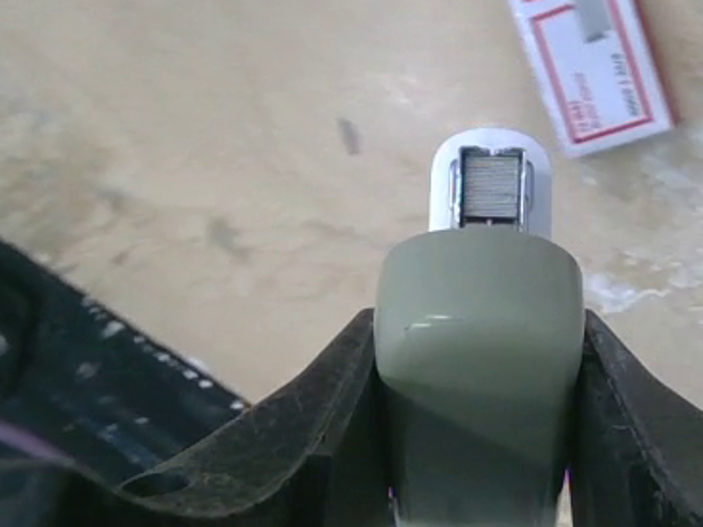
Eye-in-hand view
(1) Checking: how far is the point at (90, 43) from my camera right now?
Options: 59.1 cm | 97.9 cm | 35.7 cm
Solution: 35.7 cm
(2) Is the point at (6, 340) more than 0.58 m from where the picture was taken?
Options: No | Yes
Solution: No
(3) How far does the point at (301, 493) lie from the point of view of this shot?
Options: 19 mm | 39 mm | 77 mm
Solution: 77 mm
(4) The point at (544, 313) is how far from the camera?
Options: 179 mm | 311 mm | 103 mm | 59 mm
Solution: 103 mm
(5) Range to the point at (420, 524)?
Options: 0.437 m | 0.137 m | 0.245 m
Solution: 0.137 m
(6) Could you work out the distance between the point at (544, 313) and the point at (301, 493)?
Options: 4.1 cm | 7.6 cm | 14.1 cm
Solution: 4.1 cm
